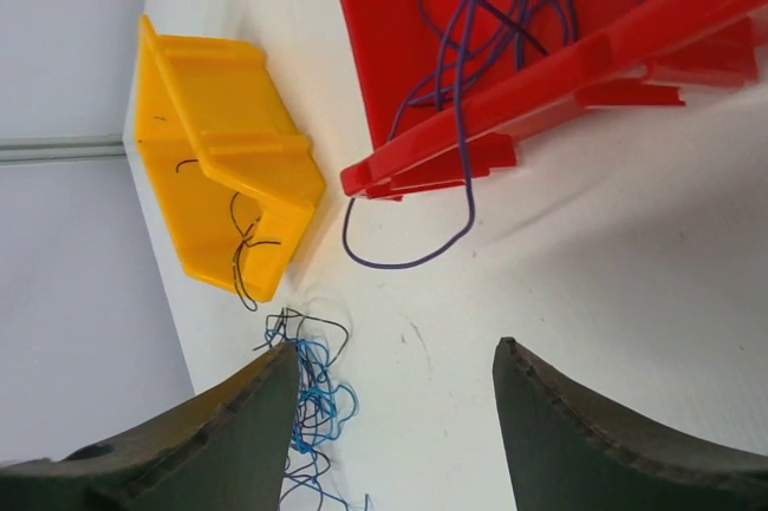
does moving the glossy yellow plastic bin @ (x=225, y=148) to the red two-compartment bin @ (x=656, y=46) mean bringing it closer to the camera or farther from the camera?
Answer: closer
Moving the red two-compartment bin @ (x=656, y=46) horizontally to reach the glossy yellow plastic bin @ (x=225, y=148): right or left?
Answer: left
